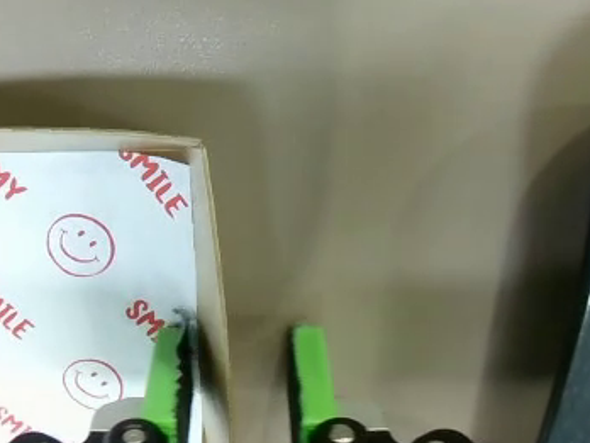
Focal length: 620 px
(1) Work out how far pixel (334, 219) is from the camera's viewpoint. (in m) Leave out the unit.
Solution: 0.145
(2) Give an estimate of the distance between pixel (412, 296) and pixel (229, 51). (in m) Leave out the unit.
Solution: 0.075
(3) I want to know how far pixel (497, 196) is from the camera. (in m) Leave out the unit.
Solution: 0.144
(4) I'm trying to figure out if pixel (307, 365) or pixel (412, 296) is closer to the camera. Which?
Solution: pixel (307, 365)
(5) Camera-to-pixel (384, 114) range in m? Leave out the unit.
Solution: 0.136
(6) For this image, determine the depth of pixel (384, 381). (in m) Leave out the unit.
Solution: 0.163
